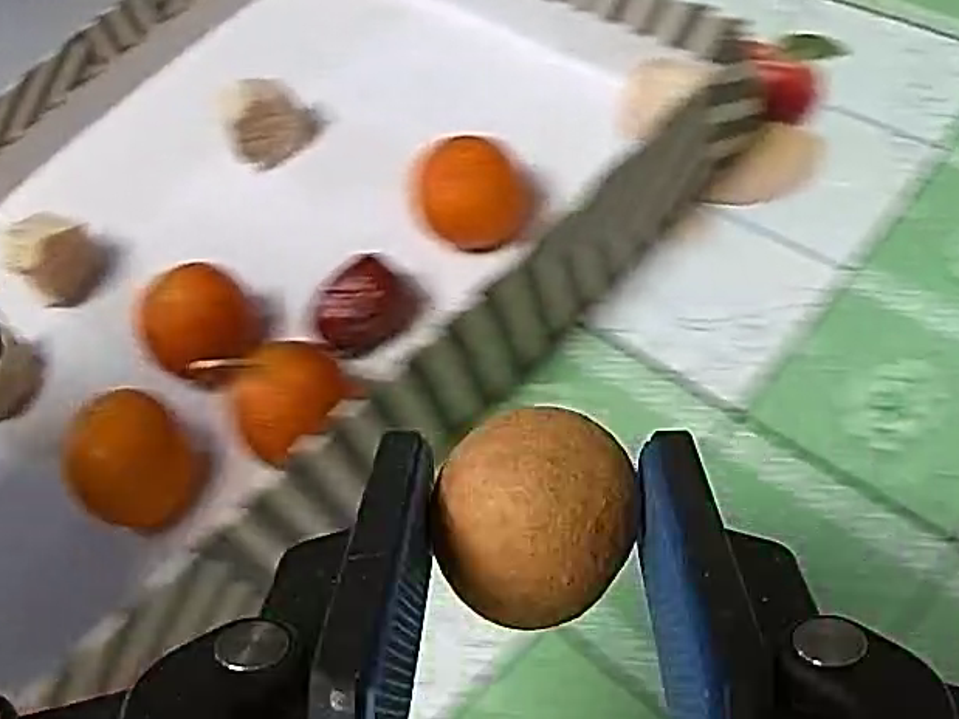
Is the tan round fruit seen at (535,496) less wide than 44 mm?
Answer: yes
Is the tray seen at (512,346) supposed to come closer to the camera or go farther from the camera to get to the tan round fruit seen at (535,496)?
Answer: closer
